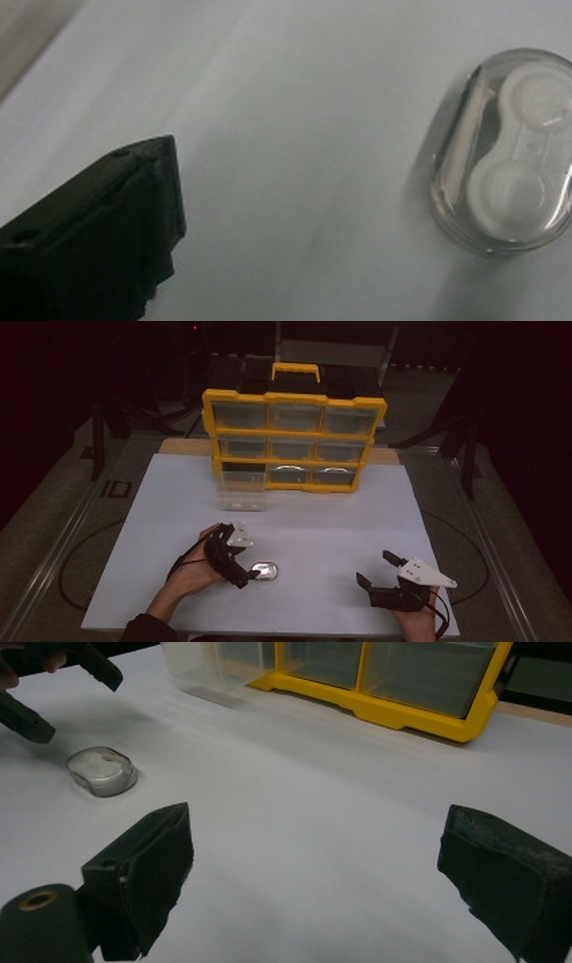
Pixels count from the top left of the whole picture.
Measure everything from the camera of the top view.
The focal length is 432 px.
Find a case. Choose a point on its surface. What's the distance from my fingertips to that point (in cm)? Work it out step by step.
Where the fingertips would meet: pixel (393, 163), depth ≈ 11.2 cm
Case: pixel (513, 161), depth ≈ 11.9 cm
Ahead = object depth − fingertip depth = 11.9 − 11.2 = 0.7 cm
Right of the fingertips ≈ 3.4 cm
Down from the fingertips ≈ 0.0 cm
Distance = √(ahead² + right² + down²) = √(0.7² + 3.4² + 0.0²) = 3.5 cm
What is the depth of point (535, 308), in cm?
12.2
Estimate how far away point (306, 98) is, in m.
0.151
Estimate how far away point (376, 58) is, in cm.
15.5
